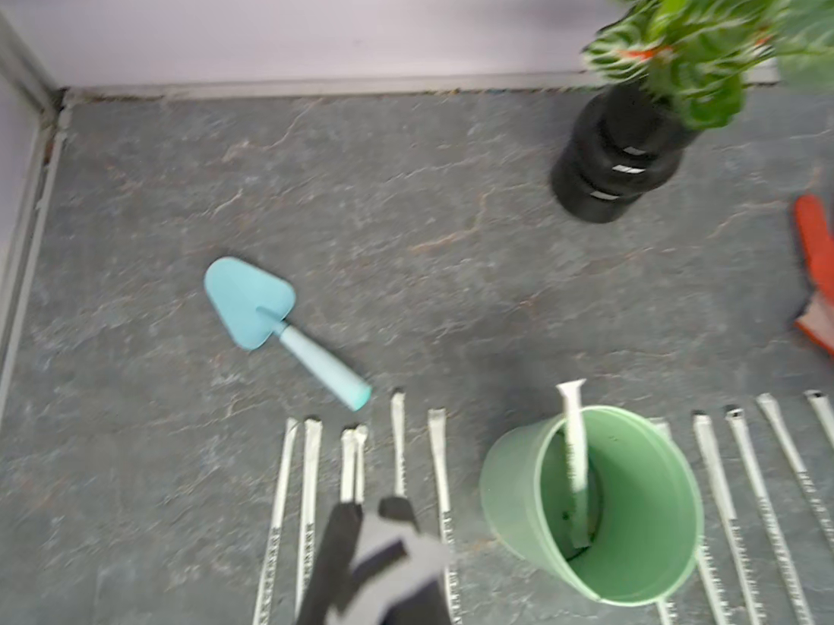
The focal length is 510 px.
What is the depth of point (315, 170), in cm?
59.2
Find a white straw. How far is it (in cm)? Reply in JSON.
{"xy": [289, 438], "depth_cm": 47.9}
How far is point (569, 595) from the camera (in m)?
0.434
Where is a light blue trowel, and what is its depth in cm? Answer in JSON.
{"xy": [254, 298], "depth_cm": 52.4}
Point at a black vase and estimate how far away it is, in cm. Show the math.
Position in the image: (628, 137)
Opposite edges: (574, 127), (656, 187)
Apparent size = √((656 - 574)² + (187 - 127)²) = 102 px
Actual size ≈ 9.2 cm
Distance = focal length × actual size / apparent size = 510 × 9.2 / 102 = 46.0 cm
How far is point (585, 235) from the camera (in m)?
0.560
